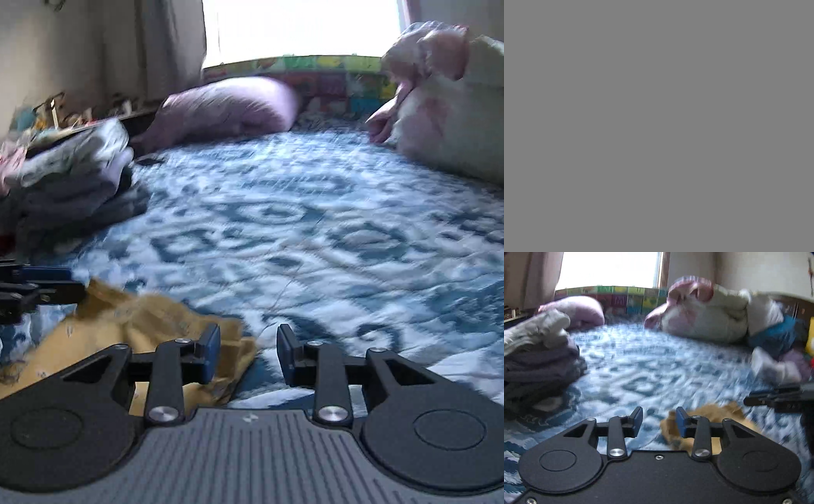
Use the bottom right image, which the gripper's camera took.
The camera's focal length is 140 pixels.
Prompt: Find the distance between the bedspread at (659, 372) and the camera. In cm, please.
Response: 38.2 cm

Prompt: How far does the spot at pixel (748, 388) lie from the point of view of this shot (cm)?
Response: 35.2 cm

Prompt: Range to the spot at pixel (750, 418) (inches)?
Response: 9.5 in

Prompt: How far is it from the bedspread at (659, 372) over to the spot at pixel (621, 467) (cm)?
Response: 33.5 cm

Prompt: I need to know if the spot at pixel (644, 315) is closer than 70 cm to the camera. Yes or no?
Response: no

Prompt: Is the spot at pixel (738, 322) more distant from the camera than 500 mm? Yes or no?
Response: yes

